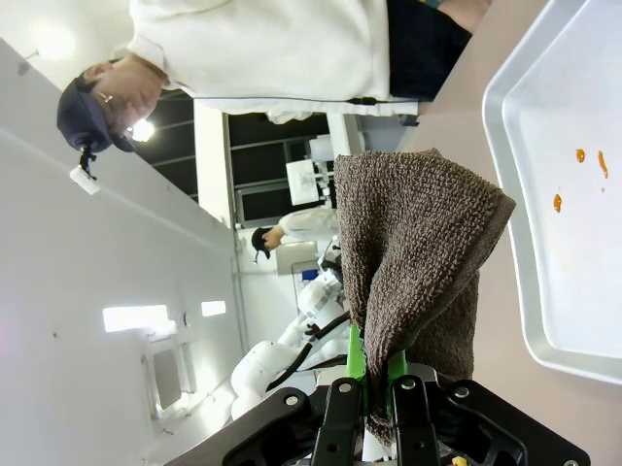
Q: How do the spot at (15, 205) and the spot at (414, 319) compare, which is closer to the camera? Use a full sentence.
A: Between the spot at (15, 205) and the spot at (414, 319), the lens is nearest to the spot at (414, 319).
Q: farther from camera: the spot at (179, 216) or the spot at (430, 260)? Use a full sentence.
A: As for the spot at (179, 216) and the spot at (430, 260), the farther away is the spot at (179, 216).
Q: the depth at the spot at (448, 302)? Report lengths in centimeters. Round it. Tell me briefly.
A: The depth at the spot at (448, 302) is 10 centimetres.
